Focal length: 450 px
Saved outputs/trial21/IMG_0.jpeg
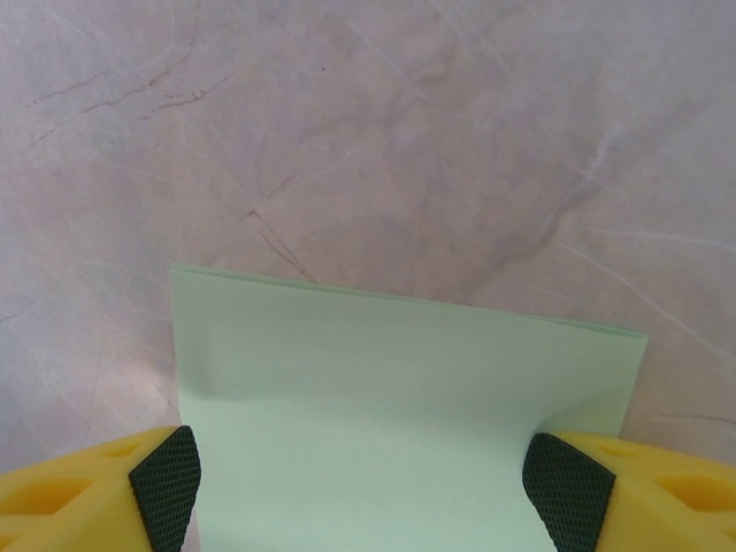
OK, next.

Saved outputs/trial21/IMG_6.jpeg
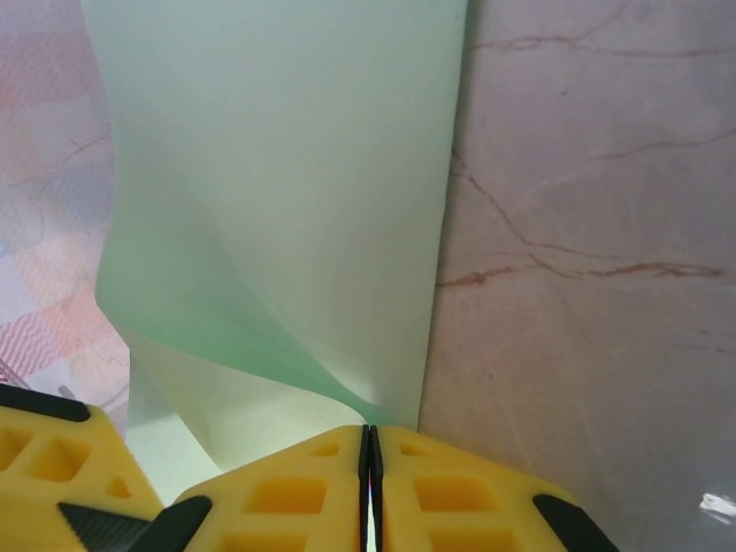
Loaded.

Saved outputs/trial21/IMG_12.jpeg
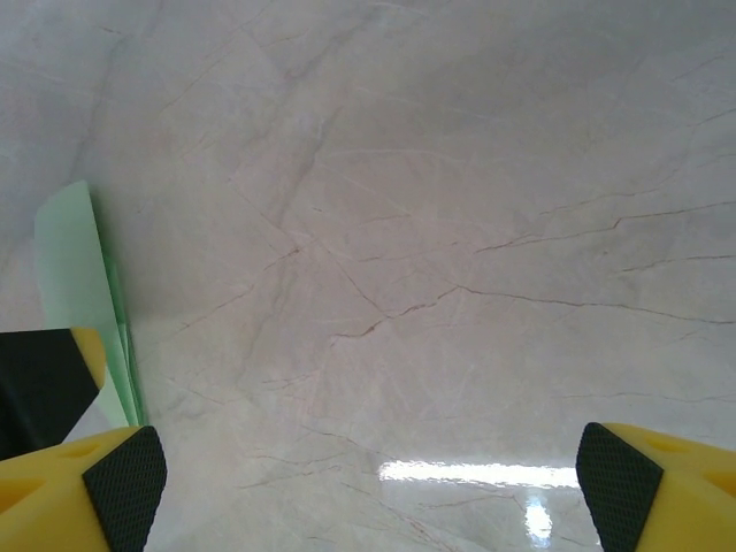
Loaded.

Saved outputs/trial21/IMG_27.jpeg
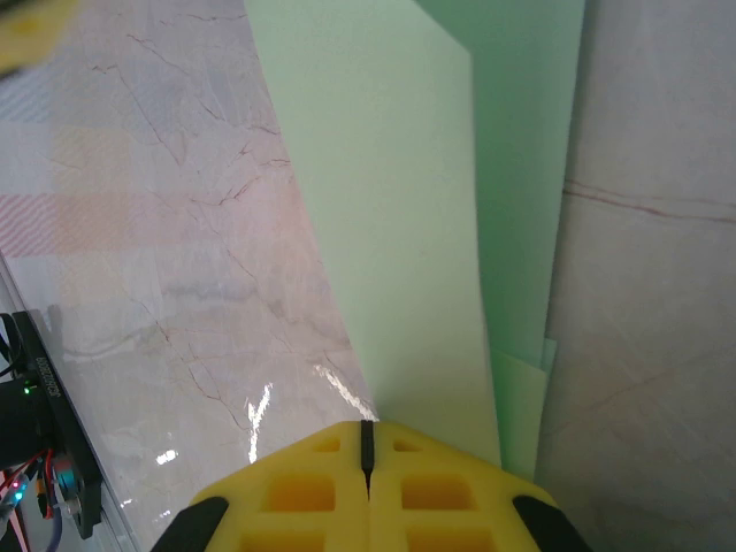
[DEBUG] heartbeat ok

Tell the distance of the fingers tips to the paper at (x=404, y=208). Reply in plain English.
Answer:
Close to 5.0 cm.
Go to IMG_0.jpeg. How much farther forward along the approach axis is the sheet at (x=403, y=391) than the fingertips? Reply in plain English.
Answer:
Roughly 0.6 cm ahead of the tips.
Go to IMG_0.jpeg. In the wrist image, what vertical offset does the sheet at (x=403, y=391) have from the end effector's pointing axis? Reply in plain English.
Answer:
That's 1.0 cm up, gripper frame.
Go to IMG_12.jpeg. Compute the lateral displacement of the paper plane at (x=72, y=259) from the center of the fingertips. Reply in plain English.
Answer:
Something like 21.7 cm to the left.
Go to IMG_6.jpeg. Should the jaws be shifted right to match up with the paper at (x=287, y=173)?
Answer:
no
